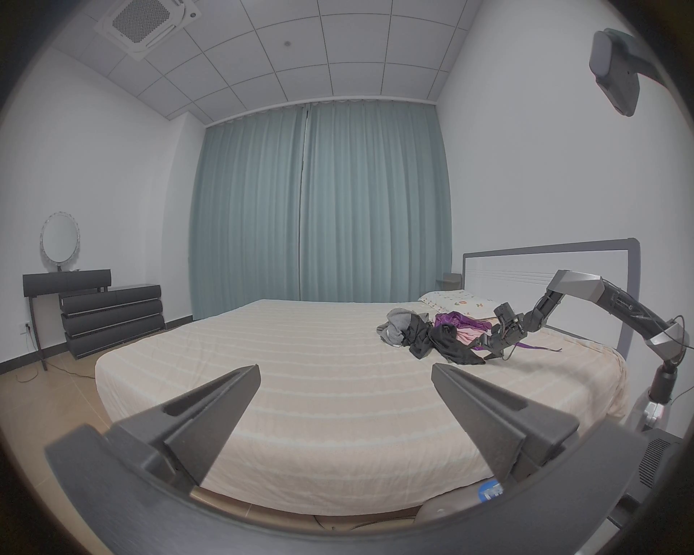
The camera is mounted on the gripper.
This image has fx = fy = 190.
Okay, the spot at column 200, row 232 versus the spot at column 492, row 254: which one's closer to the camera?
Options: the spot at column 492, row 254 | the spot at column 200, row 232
the spot at column 492, row 254
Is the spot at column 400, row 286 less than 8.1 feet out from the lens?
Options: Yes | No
Yes
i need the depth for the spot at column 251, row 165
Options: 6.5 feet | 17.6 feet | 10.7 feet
6.5 feet
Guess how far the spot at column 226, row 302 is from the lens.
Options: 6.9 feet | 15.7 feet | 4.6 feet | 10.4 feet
6.9 feet
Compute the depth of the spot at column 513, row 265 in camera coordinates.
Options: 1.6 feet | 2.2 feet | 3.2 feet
3.2 feet
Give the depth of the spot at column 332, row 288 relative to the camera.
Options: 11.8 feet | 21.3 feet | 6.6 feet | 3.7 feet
6.6 feet
